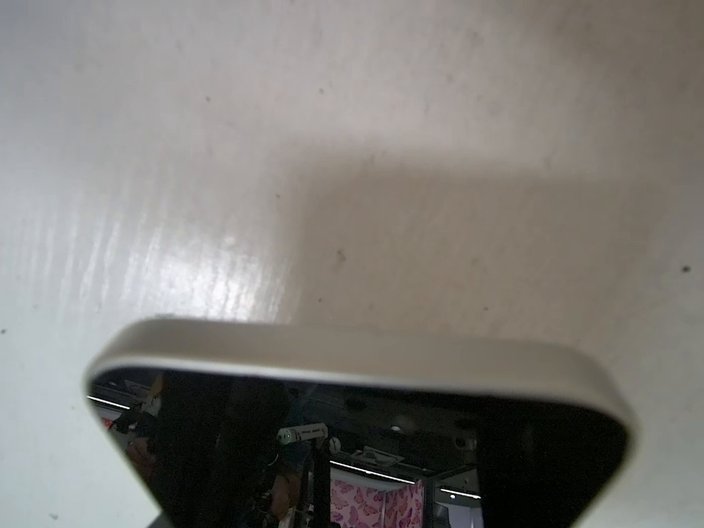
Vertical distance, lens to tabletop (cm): 7.7
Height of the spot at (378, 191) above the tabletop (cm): 0.0
